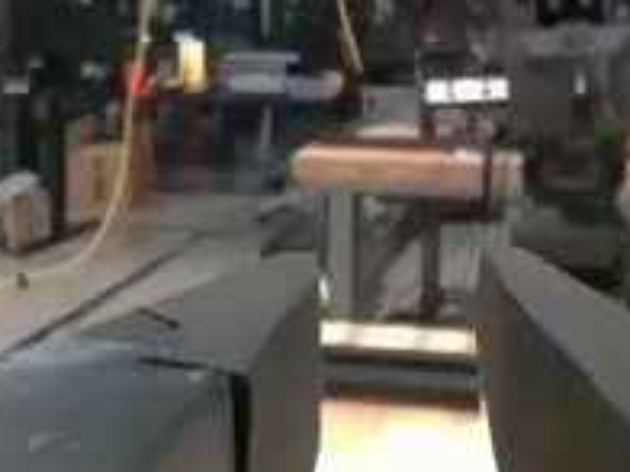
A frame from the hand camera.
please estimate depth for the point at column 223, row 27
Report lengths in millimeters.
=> The point at column 223, row 27 sits about 4926 millimeters away.
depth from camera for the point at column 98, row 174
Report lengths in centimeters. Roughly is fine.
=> I'd say 510 centimeters.
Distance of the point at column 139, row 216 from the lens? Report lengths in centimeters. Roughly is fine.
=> Roughly 515 centimeters.
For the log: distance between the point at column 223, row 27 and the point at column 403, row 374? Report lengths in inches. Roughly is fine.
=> approx 168 inches
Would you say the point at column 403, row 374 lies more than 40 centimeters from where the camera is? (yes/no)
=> yes
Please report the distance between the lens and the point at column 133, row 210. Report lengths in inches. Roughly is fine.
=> That's 204 inches.
